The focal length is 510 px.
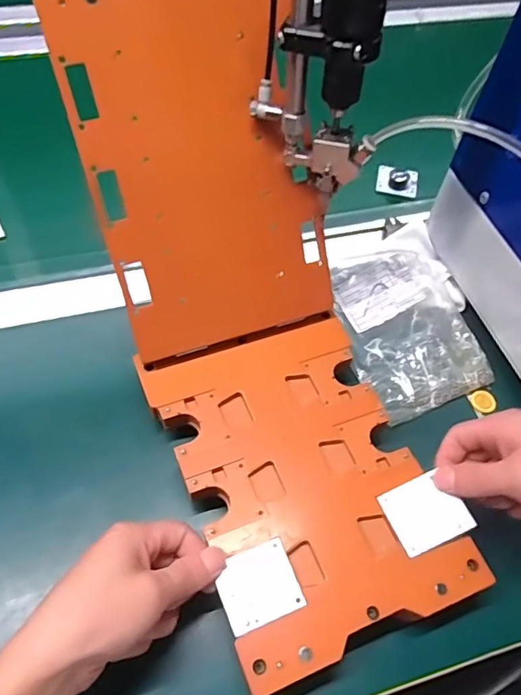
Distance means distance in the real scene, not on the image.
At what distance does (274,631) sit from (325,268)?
10.19 inches

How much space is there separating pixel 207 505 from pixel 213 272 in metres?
0.170

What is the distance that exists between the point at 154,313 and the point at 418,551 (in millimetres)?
242

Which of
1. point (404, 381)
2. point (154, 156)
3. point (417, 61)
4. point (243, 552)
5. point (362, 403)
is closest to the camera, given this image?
point (243, 552)

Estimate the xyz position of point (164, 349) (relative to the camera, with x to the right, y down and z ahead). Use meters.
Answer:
(-0.070, 0.002, 0.379)

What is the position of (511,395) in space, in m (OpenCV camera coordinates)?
(0.209, 0.040, 0.423)

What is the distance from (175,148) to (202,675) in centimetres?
34.4

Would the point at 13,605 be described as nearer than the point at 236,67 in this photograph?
Yes

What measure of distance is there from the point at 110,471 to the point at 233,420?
101 mm

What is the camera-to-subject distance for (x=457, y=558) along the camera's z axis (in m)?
0.320

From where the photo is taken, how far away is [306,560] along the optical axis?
317mm

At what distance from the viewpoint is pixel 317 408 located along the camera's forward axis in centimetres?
37.8

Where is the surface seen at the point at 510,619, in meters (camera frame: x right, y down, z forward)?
(0.175, 0.190, 0.341)

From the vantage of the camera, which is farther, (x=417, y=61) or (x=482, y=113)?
(x=417, y=61)

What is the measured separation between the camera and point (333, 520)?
1.086 feet

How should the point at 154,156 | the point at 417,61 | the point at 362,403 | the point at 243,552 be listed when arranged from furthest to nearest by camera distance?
1. the point at 417,61
2. the point at 362,403
3. the point at 154,156
4. the point at 243,552

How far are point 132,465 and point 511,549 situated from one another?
0.288m

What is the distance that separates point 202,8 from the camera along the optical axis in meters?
0.335

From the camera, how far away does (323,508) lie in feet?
1.101

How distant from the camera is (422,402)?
0.418 meters

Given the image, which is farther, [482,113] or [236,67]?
[482,113]

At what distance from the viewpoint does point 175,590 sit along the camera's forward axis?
27.5 cm

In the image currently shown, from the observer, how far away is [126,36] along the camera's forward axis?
32.7 centimetres
